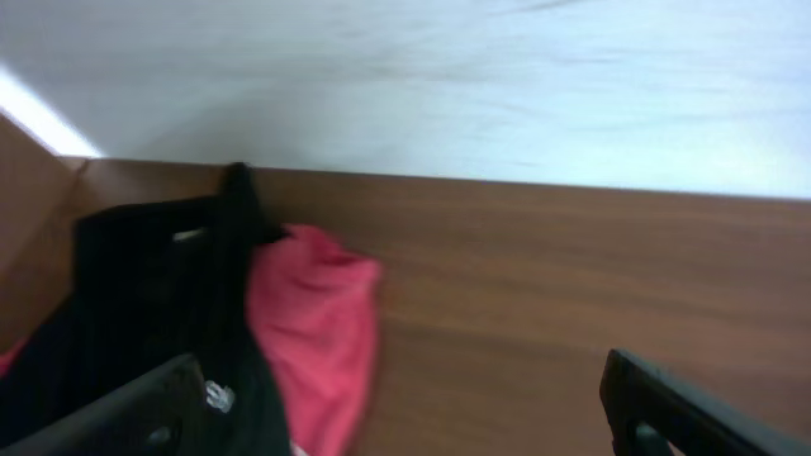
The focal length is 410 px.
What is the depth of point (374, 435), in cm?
28.8
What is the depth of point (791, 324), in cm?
28.0
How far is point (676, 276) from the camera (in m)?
0.312
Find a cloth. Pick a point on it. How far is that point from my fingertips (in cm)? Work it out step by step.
Where the fingertips would meet: at (402, 374), depth ≈ 9.5 cm
Cloth: at (311, 286), depth ≈ 30.7 cm
Forward = object depth − fingertip depth = 30.7 − 9.5 = 21.2 cm
Right of the fingertips ≈ -7.0 cm
Down from the fingertips ≈ 0.9 cm
Total distance = √(forward² + right² + down²) = √(21.2² + (-7.0)² + 0.9²) = 22.3 cm
